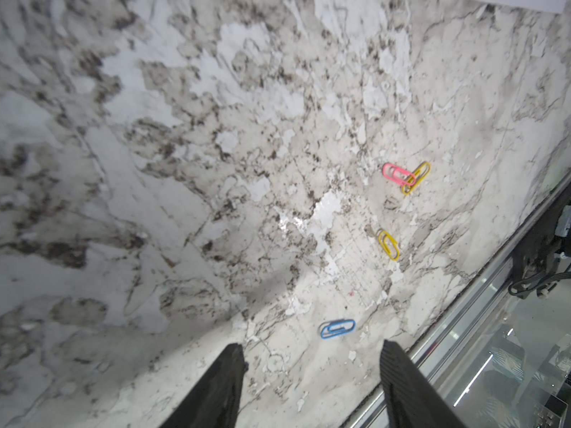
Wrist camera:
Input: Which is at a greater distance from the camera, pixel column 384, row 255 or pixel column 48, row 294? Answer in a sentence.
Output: Between pixel column 48, row 294 and pixel column 384, row 255, the one that lies farther from the camera is pixel column 384, row 255.
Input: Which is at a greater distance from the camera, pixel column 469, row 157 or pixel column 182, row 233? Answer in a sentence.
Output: Between pixel column 182, row 233 and pixel column 469, row 157, the one that lies farther from the camera is pixel column 469, row 157.
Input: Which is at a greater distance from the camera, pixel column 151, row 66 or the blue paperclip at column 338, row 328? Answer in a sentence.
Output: Between the blue paperclip at column 338, row 328 and pixel column 151, row 66, the one that lies farther from the camera is the blue paperclip at column 338, row 328.
